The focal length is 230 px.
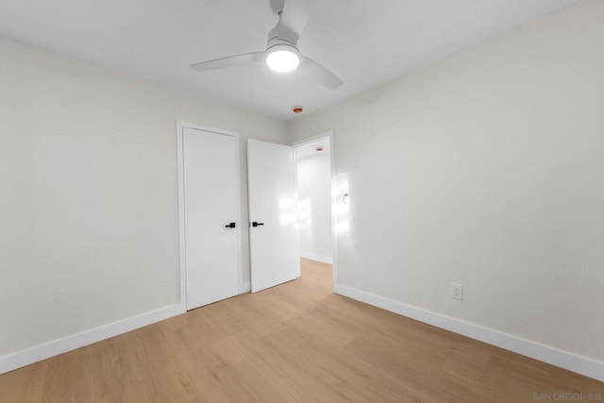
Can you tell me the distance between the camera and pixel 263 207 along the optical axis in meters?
3.18

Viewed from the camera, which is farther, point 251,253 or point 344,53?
point 251,253

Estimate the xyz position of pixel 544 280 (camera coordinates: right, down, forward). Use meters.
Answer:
(1.73, 0.57, 1.63)

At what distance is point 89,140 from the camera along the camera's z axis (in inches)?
79.0

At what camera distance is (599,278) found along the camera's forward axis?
1451mm

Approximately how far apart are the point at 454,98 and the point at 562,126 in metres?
0.74

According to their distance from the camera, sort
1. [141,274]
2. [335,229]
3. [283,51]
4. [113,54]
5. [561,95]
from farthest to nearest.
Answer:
[335,229] > [141,274] > [113,54] > [561,95] > [283,51]

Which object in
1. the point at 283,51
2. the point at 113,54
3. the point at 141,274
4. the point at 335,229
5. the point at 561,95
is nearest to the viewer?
the point at 283,51

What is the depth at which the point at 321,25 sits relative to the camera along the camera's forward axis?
1598mm

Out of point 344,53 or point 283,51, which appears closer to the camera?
point 283,51

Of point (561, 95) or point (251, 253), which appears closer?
point (561, 95)

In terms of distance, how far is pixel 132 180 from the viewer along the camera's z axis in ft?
7.26

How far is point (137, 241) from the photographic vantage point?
2.22m

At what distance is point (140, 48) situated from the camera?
183 centimetres

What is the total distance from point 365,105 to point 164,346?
307cm

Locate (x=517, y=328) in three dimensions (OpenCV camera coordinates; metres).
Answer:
(1.63, 0.96, 1.72)

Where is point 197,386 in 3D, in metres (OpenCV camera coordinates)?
(-0.68, 1.20, 1.49)

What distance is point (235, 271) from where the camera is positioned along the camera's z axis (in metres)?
2.91

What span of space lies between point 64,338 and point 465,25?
394 centimetres

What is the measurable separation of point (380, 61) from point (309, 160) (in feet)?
9.41

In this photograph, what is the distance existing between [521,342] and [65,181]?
3.80 m

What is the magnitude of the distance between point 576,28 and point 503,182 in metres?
1.05

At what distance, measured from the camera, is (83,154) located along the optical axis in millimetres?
1978
